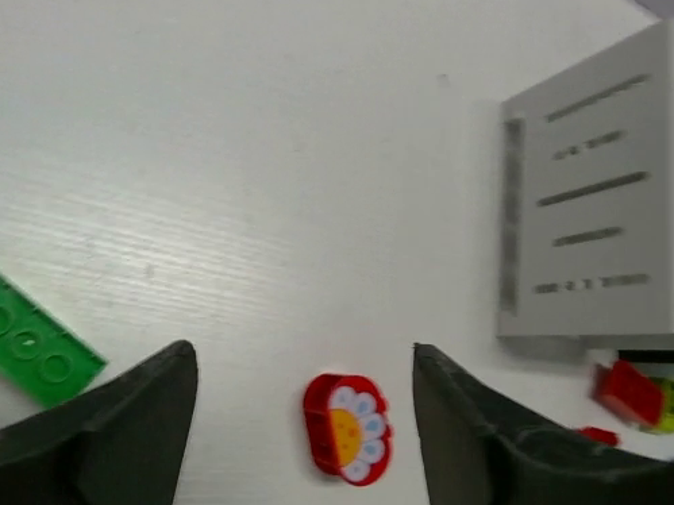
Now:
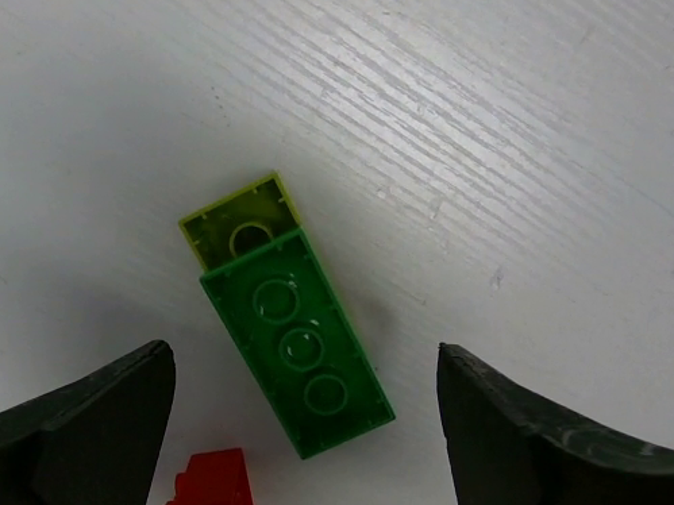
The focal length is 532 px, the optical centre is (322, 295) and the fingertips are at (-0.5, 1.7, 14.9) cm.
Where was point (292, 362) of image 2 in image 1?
[23, 354]
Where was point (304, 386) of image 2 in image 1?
[39, 367]
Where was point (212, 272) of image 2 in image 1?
out of view
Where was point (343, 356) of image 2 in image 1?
[58, 339]
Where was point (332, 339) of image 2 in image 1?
[46, 331]
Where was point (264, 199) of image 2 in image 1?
out of view
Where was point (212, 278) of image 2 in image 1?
out of view
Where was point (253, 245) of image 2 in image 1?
out of view
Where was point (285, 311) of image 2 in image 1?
[4, 324]
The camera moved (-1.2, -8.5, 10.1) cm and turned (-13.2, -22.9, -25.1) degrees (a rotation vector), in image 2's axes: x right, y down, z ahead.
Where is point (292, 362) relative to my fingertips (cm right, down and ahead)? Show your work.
In image 1: (23, 354)
Lens distortion: small
Without the rotation = (23, 354) rotated by (13.2, 22.9, 25.1) degrees = (281, 157)
Disparity in y = 157 - 362 = -205 px
Pixels from centre = 157 - 295 = -138 px
Depth = (focal length * move down - pixels from centre * move ahead) / disparity = (532 * (-8.5) - (-138) * 10.1) / (-205) = (-4522 - (-1393.8)) / (-205) = -3128.2 / (-205) = 15.3 cm
Right of the camera = (x - centre x) * depth / focal length = (292 - 322) * 15.3 / 532 = -0.9 cm
Down from the camera = (y - centre y) * depth / focal length = (362 - 295) * 15.3 / 532 = 1.9 cm
From the fingertips = (right, down, depth) - fingertips = (-0.9, 1.9, 15.3) - (-0.5, 1.7, 14.9) = (-0.4, 0.2, 0.4) cm
If I closed now, would that point be between the fingertips? yes
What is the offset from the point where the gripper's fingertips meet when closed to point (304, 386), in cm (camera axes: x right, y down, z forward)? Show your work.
In image 1: (39, 367)
Lens distortion: small
Without the rotation = (39, 367) rotated by (13.2, 22.9, 25.1) degrees = (289, 174)
Disparity in y = 174 - 386 = -212 px
Pixels from centre = 174 - 295 = -121 px
Depth = (focal length * move down - pixels from centre * move ahead) / disparity = (532 * (-8.5) - (-121) * 10.1) / (-212) = (-4522 - (-1222.1)) / (-212) = -3299.9 / (-212) = 15.6 cm
Right of the camera = (x - centre x) * depth / focal length = (304 - 322) * 15.6 / 532 = -0.5 cm
Down from the camera = (y - centre y) * depth / focal length = (386 - 295) * 15.6 / 532 = 2.7 cm
From the fingertips = (right, down, depth) - fingertips = (-0.5, 2.7, 15.6) - (-0.5, 1.7, 14.9) = (0.0, 1.0, 0.7) cm
If I closed now, would that point be between the fingertips? maybe
